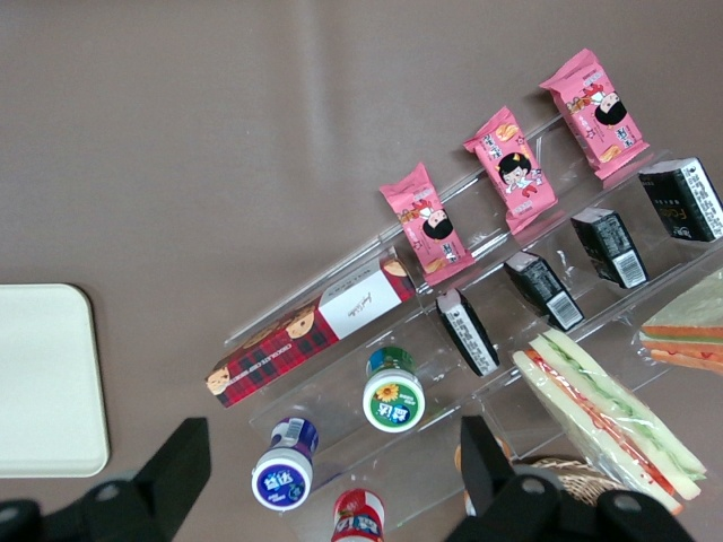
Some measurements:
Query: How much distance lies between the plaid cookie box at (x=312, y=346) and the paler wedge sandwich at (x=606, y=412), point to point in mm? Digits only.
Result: 265
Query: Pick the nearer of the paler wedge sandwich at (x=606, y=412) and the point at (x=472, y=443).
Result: point at (x=472, y=443)
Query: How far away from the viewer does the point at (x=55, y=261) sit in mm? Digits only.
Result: 549
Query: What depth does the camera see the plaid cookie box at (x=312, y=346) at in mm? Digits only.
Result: 439
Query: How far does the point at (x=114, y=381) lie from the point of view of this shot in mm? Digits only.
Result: 571
